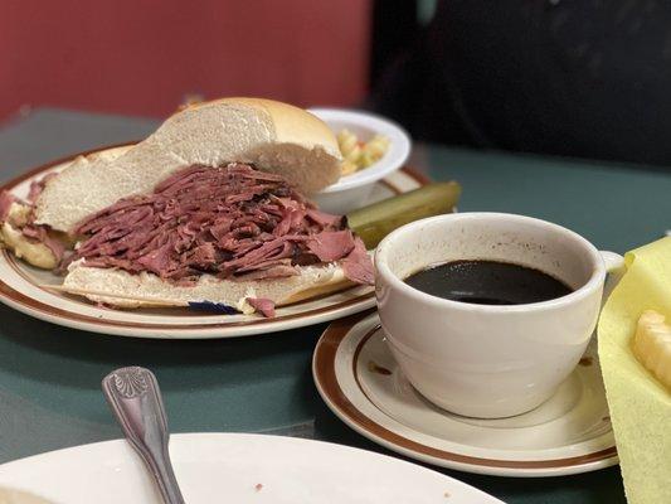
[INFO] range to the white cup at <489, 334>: 549 millimeters
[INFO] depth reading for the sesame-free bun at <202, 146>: 696 millimeters
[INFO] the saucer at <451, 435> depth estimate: 563 millimeters
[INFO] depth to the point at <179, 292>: 655 millimeters
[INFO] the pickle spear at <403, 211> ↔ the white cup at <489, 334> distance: 194 millimeters
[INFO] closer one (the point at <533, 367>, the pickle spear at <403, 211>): the point at <533, 367>
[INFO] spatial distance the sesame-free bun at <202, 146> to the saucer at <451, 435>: 215 millimeters
